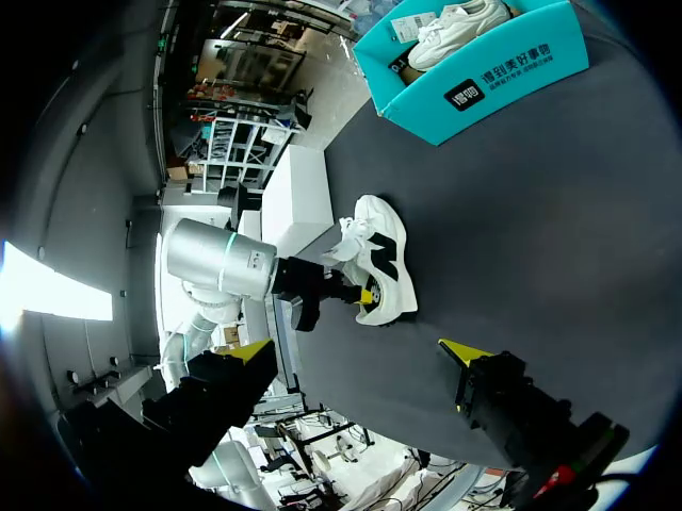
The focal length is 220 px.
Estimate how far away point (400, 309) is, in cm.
42.8
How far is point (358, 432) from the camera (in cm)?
185.9
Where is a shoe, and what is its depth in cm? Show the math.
Location: (370, 249)
Edge pixels: (349, 218), (402, 312)
Size in pixels = sqrt((402 - 349)^2 + (312 - 218)^2) = 108 px
Physical size: about 22.8 cm
Distance from the camera = focal length * physical size / size in pixels = 220 * 22.8 / 108 = 46.4 cm
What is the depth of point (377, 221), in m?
0.459
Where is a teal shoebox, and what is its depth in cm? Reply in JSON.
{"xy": [434, 109], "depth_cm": 28.3}
